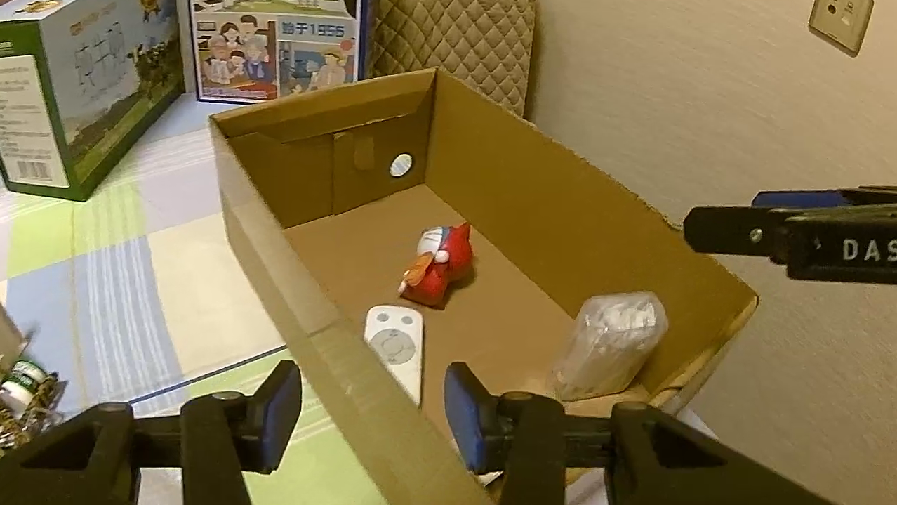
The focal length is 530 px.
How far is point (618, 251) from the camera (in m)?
0.338
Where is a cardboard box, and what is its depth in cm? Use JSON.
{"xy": [71, 69], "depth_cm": 41.9}
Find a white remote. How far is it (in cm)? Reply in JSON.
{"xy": [394, 329], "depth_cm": 36.9}
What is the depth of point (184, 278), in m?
0.418
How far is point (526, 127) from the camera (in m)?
0.379
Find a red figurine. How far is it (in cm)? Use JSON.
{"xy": [445, 256], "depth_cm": 38.6}
